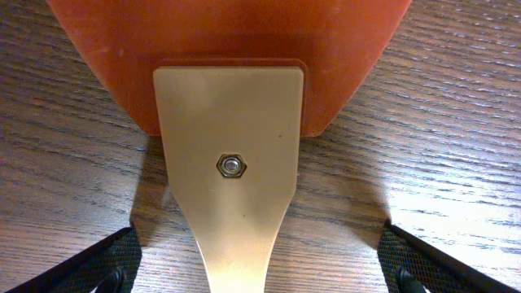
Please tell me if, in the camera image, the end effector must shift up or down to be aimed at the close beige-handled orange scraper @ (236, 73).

up

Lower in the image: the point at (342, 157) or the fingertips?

the fingertips

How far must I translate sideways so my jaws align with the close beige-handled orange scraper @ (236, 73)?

left 0.5 cm

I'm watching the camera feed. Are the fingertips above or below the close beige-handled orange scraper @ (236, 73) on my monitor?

below

